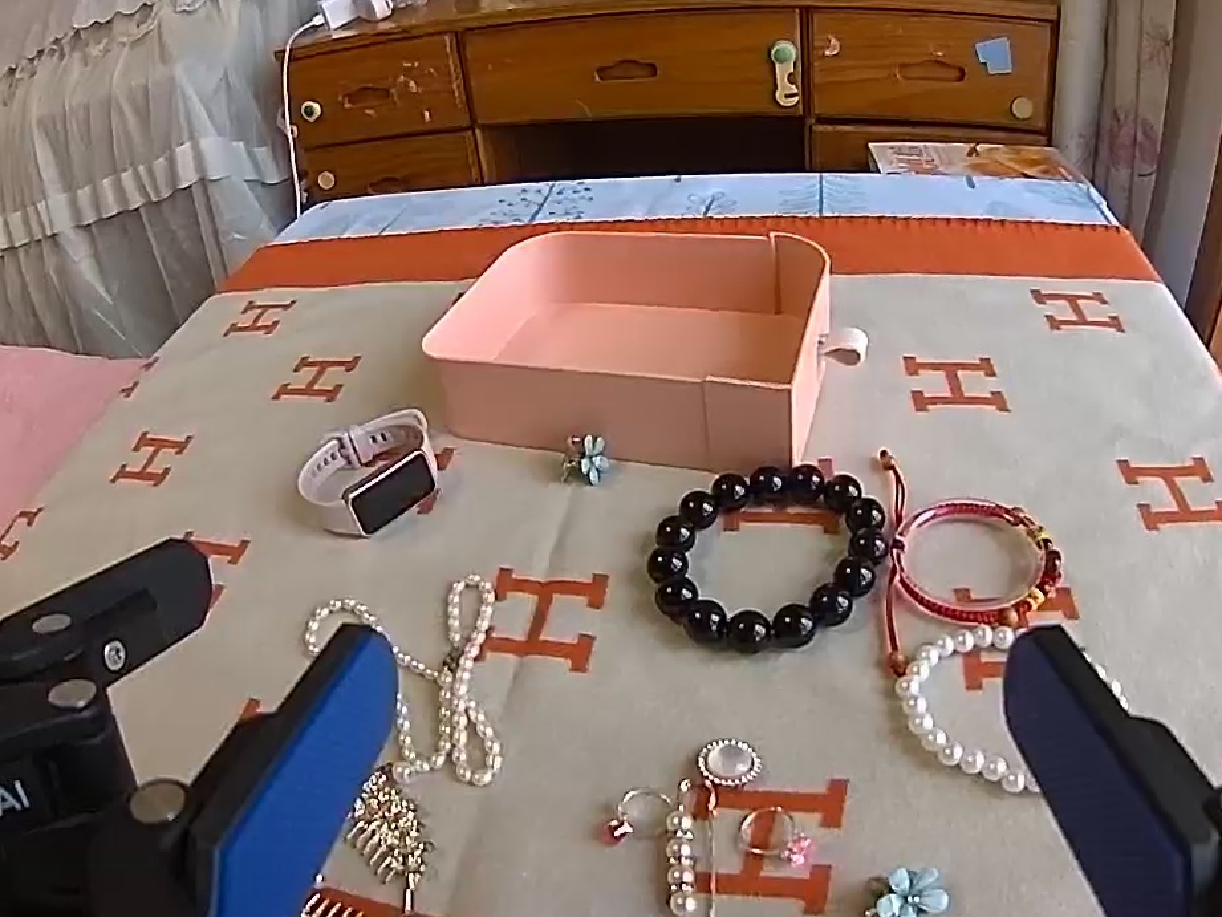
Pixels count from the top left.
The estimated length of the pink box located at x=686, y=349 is 207 mm.
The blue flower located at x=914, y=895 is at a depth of 185 mm.
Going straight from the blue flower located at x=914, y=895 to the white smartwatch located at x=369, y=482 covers 260 mm.
